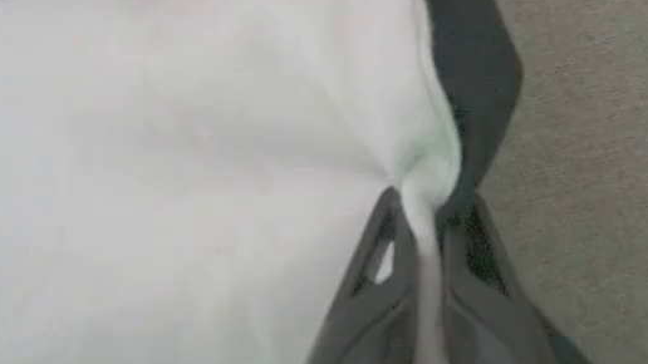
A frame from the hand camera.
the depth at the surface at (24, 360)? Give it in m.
Approximately 0.153 m.
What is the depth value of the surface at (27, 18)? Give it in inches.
Maybe 7.0 in.
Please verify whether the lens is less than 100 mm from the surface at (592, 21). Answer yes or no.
no
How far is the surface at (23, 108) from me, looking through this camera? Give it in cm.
The depth is 17.1 cm.
